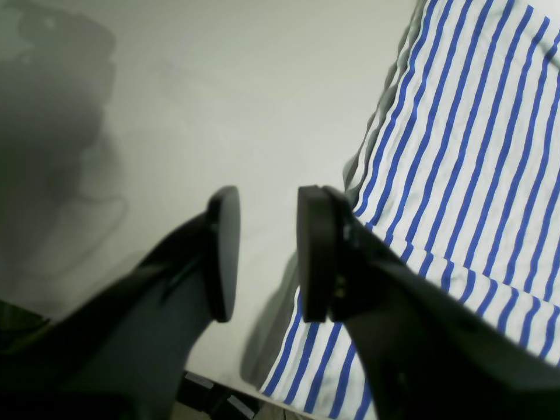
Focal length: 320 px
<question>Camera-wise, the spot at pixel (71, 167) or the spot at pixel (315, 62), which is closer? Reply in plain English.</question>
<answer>Pretty sure it's the spot at pixel (71, 167).</answer>
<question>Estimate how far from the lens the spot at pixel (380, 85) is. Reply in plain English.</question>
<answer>About 26.2 cm.</answer>
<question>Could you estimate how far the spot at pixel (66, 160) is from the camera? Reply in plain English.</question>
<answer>That's 21.2 cm.</answer>
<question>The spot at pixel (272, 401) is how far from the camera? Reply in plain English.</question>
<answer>The camera is 22.2 cm from the spot at pixel (272, 401).</answer>
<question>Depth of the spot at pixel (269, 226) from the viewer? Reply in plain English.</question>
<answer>It's 23.6 cm away.</answer>
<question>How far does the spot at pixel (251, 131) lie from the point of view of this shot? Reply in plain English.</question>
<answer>It's about 23.7 cm away.</answer>
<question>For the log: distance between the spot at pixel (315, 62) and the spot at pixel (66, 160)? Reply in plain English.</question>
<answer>It comes to 19.6 cm.</answer>
